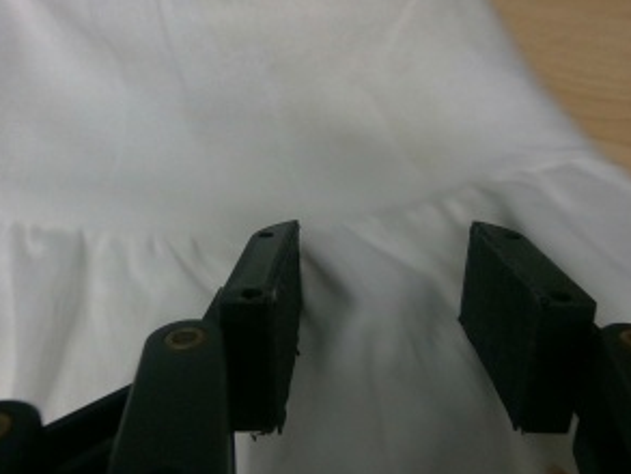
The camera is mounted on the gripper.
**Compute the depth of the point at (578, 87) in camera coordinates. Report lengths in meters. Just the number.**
0.141

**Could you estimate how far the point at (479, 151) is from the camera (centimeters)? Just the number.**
13.3

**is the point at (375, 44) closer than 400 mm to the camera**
Yes

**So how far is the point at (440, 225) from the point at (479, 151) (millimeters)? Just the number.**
41

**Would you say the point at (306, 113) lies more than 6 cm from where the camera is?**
Yes

